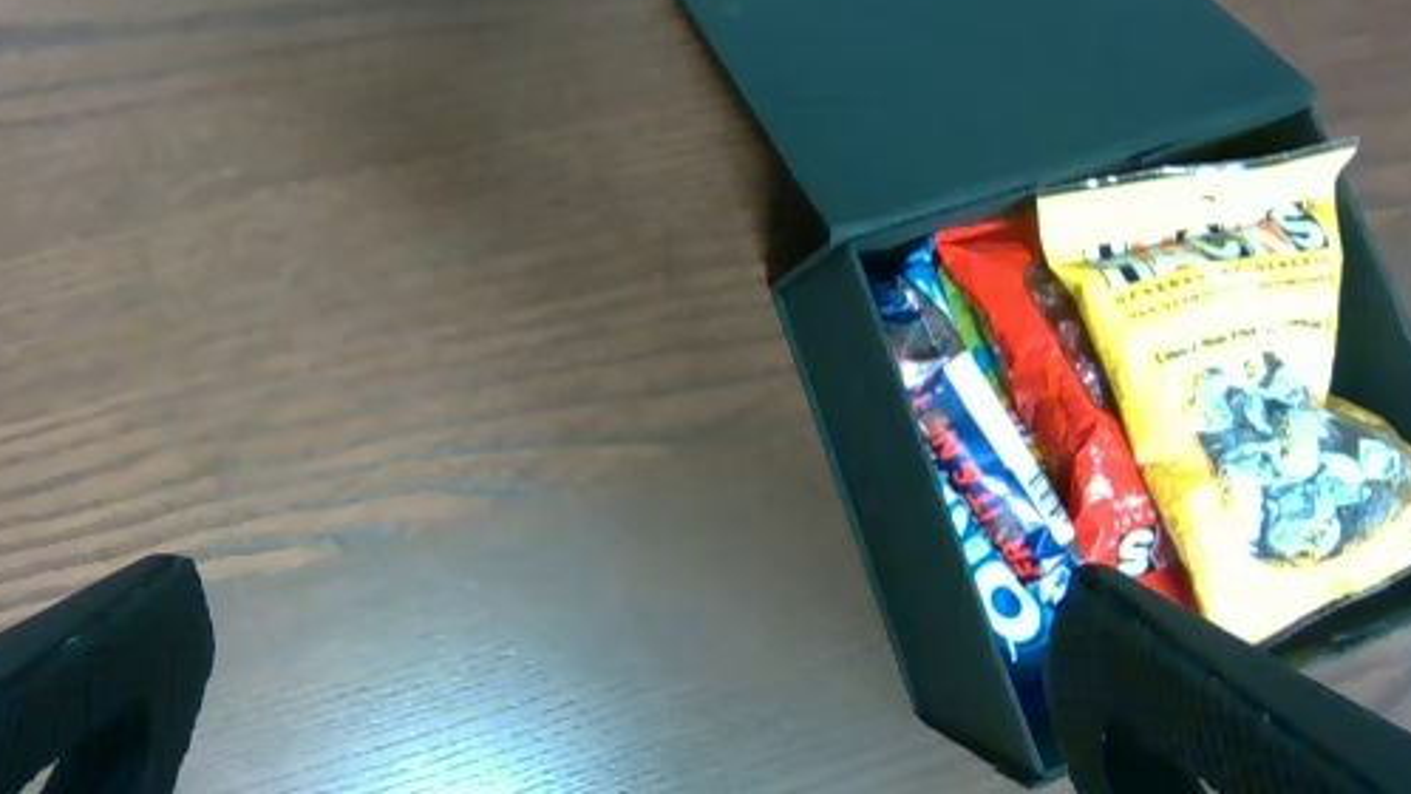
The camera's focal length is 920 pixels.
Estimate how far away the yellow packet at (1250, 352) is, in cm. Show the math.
Physical size ≈ 15.7 cm
Opposite edges: (1191, 169), (1332, 603)
Size in the image = √((1332 − 1191)² + (603 − 169)²) = 456 px
Depth = focal length × physical size / size in the image = 920 × 15.7 / 456 = 31.7 cm
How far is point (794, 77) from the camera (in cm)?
34.8
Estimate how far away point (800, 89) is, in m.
0.34
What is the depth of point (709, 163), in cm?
39.2
